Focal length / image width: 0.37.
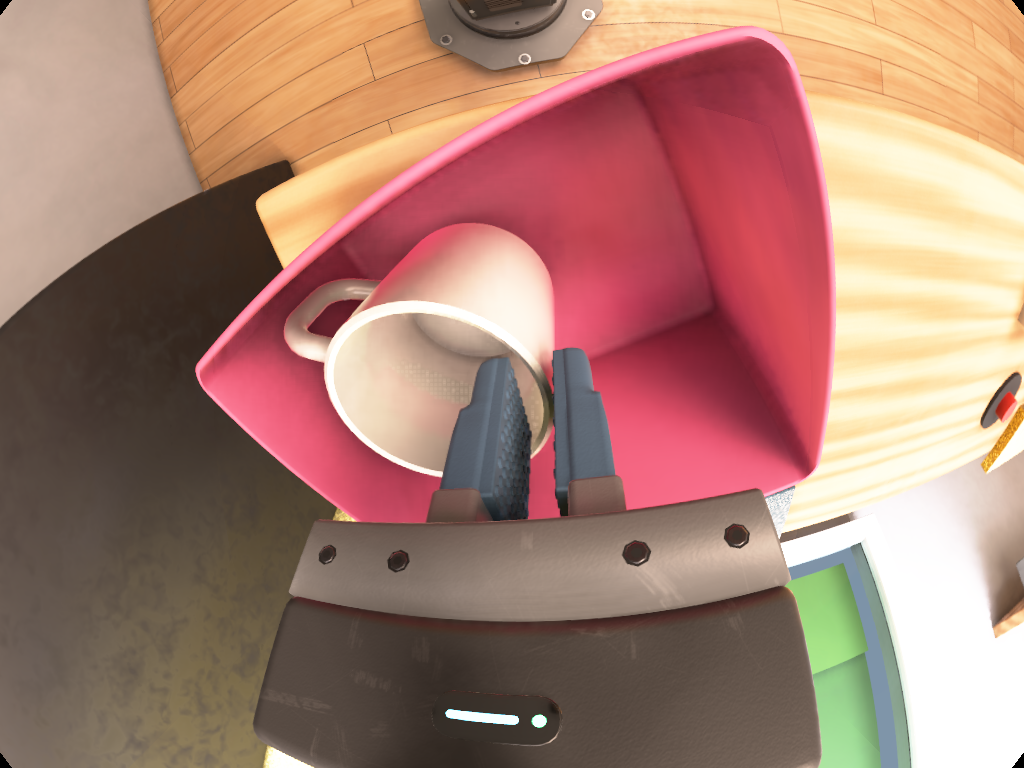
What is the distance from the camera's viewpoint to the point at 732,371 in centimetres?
18.3

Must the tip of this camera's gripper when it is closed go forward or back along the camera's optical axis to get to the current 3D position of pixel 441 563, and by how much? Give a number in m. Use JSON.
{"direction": "back", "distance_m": 0.068}

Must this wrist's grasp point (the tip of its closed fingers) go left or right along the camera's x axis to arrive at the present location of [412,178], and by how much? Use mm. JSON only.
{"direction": "left", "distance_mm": 30}

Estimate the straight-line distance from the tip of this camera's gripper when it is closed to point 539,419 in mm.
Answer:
20

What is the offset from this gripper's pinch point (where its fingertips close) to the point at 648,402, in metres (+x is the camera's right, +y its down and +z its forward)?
(0.066, 0.006, 0.071)

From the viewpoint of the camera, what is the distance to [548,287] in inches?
6.91

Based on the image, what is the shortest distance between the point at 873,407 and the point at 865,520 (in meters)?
0.680

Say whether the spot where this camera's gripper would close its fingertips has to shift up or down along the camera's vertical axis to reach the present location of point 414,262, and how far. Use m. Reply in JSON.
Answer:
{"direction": "up", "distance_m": 0.051}

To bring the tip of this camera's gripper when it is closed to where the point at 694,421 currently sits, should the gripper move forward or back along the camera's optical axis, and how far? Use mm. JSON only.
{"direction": "forward", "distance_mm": 45}

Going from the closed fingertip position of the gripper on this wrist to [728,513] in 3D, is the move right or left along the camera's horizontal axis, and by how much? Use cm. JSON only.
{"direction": "right", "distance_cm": 2.8}

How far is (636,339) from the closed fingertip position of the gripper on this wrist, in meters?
0.139

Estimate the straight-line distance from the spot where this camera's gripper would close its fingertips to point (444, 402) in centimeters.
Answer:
8.1

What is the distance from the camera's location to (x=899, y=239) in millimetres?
165

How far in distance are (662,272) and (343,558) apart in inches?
8.66

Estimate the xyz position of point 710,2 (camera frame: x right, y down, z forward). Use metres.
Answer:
(0.449, -0.864, 0.458)

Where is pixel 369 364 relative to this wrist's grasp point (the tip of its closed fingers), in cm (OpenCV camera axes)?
(-7.6, -1.3, 3.7)

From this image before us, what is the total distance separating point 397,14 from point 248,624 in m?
1.319

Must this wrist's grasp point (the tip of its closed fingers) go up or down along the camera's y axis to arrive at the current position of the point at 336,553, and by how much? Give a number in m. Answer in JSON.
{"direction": "down", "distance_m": 0.031}

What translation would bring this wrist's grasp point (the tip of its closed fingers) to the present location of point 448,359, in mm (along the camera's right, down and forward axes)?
(-47, -19, 90)

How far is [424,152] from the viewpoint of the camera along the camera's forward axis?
0.588 ft
